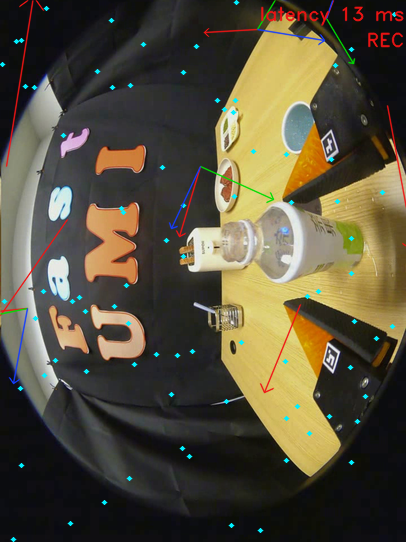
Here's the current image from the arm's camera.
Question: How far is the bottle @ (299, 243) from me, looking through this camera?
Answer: The bottle @ (299, 243) appears at a camera distance of 99 millimeters.

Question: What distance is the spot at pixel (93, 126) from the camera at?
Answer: The range from the camera to the spot at pixel (93, 126) is 612 millimeters.

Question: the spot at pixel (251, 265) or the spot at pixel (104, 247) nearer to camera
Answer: Of the spot at pixel (251, 265) and the spot at pixel (104, 247), nearest the camera position is the spot at pixel (251, 265).

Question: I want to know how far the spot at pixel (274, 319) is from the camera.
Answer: From the lens, the spot at pixel (274, 319) is about 342 millimeters away.

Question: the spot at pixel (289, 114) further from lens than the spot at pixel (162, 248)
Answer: No.

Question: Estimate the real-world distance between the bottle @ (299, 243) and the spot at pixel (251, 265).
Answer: The spot at pixel (251, 265) lies at a distance from the bottle @ (299, 243) of about 349 millimeters.

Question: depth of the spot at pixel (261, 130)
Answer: The spot at pixel (261, 130) sits 328 millimeters from the camera.

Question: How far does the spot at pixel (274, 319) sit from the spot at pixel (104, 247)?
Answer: The real-world distance between the spot at pixel (104, 247) and the spot at pixel (274, 319) is approximately 747 millimeters.

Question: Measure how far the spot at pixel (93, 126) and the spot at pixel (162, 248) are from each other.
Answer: A straight line from the spot at pixel (93, 126) to the spot at pixel (162, 248) would be 897 millimeters long.

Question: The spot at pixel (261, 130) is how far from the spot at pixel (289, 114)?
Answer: Straight-line distance, the spot at pixel (289, 114) to the spot at pixel (261, 130): 245 millimeters.

